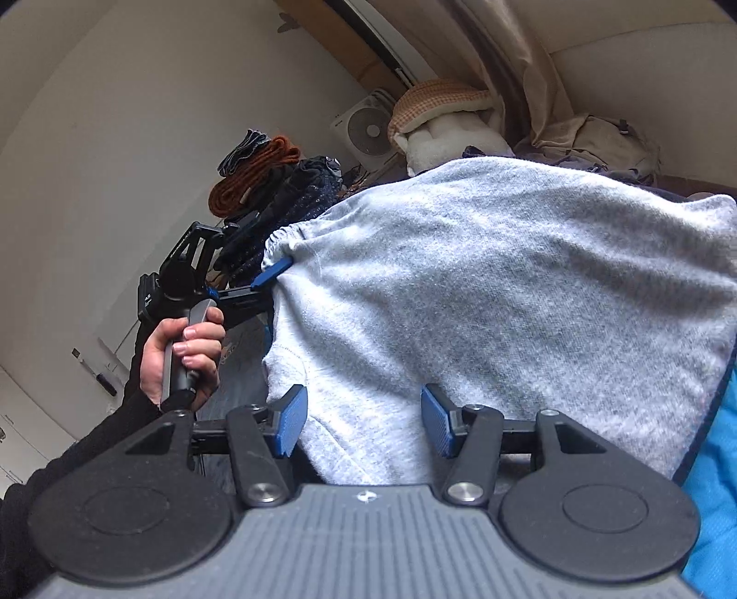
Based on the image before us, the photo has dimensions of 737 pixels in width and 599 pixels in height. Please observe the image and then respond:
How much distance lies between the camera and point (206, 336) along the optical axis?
0.32 metres

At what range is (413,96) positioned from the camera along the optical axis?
1.26 m

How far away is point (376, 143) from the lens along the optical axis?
1.81 m

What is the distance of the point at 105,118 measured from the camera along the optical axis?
1.40 m

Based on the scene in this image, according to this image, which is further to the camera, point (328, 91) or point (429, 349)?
point (328, 91)

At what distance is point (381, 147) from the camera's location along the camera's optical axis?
1.82 m

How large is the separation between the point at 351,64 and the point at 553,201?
1907mm

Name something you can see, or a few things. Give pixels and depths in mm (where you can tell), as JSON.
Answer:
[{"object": "bright blue cloth", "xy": [714, 484]}, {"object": "orange knit", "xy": [249, 180], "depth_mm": 607}, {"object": "curtain", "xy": [530, 69], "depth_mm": 787}, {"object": "fan", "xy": [369, 125], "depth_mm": 1759}]

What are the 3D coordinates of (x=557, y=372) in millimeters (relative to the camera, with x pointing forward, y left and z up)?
(122, -78, -25)

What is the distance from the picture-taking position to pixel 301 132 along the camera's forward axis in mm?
1717

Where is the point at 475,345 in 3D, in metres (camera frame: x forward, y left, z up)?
(0.152, -0.051, -0.016)

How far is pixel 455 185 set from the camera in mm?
211

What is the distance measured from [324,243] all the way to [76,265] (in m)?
2.26

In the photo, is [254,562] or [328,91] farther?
[328,91]

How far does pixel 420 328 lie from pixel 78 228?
238.3 centimetres

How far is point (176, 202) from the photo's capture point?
1.68m

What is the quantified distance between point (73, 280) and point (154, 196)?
2.786 ft

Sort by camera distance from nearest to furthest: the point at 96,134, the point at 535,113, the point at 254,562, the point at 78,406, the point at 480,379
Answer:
the point at 254,562, the point at 480,379, the point at 535,113, the point at 96,134, the point at 78,406
